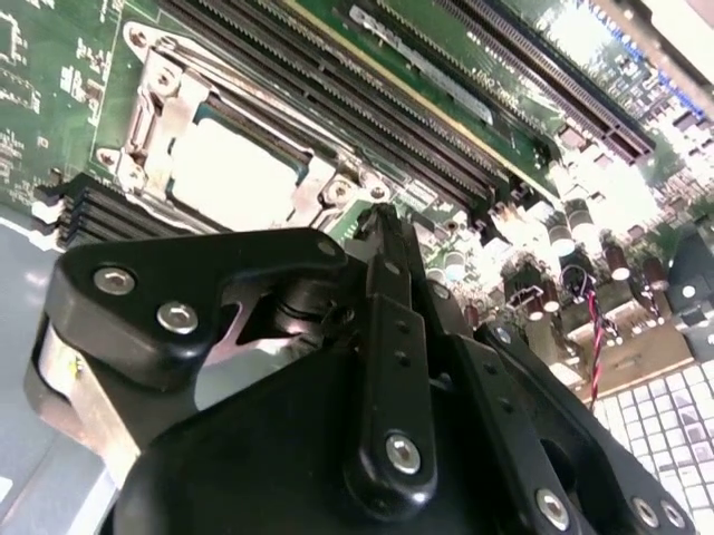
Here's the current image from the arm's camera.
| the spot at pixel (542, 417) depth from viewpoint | 9.9 cm |
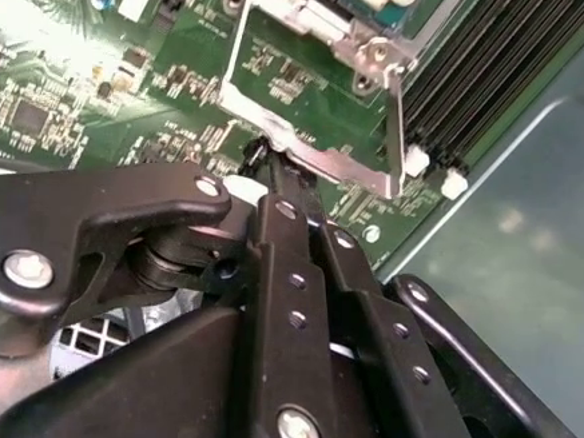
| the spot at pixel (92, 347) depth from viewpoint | 23.3 cm |
